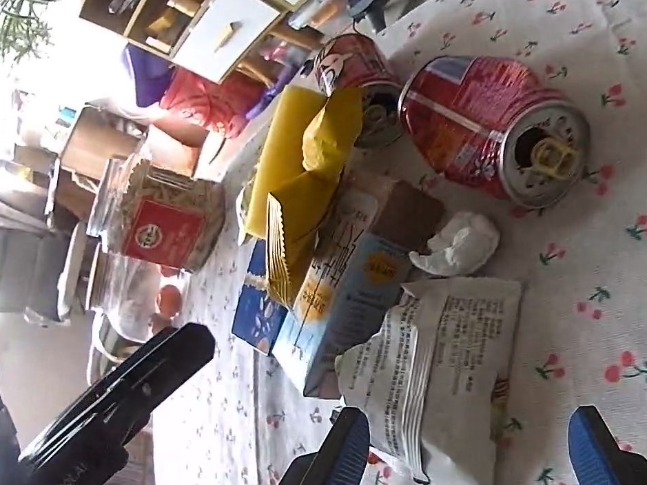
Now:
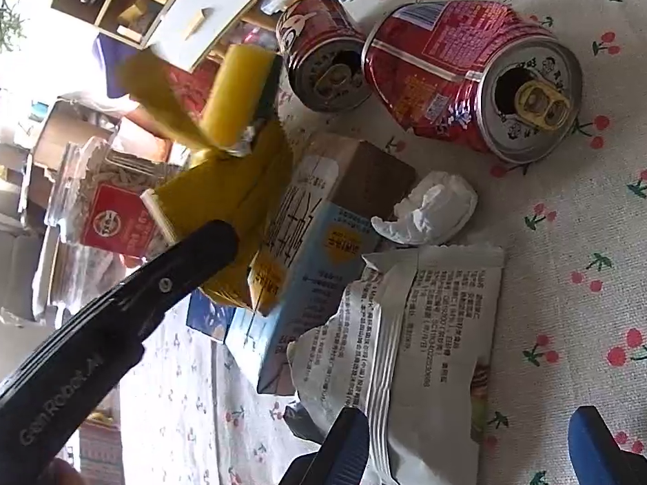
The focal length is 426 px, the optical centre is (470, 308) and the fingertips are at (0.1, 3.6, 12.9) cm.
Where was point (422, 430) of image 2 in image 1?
[450, 432]
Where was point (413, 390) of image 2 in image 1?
[443, 399]
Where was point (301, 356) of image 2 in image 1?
[347, 368]
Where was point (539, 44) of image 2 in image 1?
[553, 107]
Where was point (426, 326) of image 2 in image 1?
[455, 345]
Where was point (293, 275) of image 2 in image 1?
[338, 294]
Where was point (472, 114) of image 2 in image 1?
[495, 169]
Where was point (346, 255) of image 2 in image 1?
[383, 279]
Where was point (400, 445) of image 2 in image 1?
[431, 444]
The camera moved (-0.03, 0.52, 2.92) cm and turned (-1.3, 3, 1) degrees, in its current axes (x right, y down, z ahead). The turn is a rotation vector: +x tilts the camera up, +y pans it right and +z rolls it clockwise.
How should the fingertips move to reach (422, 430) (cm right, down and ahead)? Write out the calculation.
Match in image 1: (450, 432)
Lens distortion: small
With the camera's turn undone = (450, 432) rotated by (1.3, -3, -1) degrees = (430, 423)
Disparity in x = 430 − 422 = 8 px, too small to triangulate
Depth ≈ 13.4 cm
Right of the camera ≈ -1.6 cm
Down from the camera ≈ 4.0 cm
Offset = (right, down, depth) − fingertips = (-1.6, 4.0, 13.4) − (0.1, 3.6, 12.9) = (-1.7, 0.4, 0.5) cm
Between the fingers? yes
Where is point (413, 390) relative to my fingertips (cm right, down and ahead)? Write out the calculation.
Match in image 1: (443, 399)
Lens distortion: small
With the camera's turn undone = (443, 399) rotated by (1.3, -3, -1) degrees = (422, 390)
Disparity in x = 422 − 413 = 9 px, too small to triangulate
Depth ≈ 13.6 cm
Right of the camera = (x − centre x) × depth / focal length = (413 − 470) × 13.6 / 426 = -1.8 cm
Down from the camera = (y − centre y) × depth / focal length = (390 − 308) × 13.6 / 426 = 2.6 cm
Offset = (right, down, depth) − fingertips = (-1.8, 2.6, 13.6) − (0.1, 3.6, 12.9) = (-1.9, -1.0, 0.7) cm
Between the fingers? maybe
